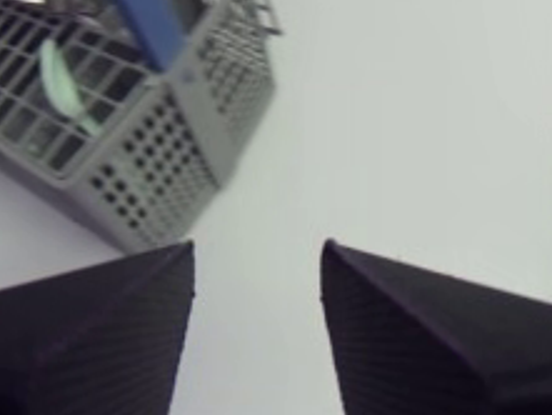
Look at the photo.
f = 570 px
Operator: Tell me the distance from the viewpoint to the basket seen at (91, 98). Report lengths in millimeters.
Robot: About 240 millimeters from the camera.
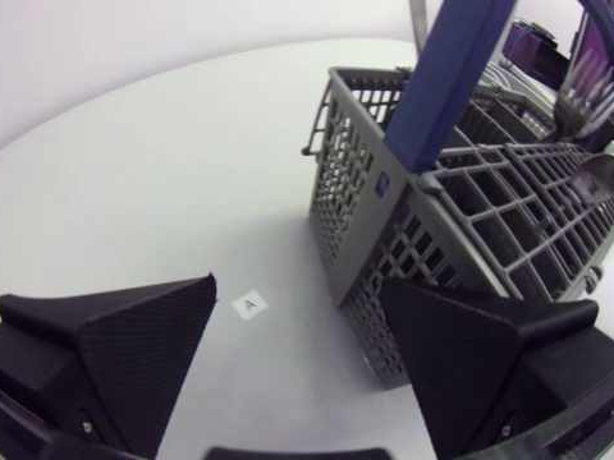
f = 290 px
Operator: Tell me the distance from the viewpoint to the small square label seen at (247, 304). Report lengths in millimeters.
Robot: About 176 millimeters from the camera.
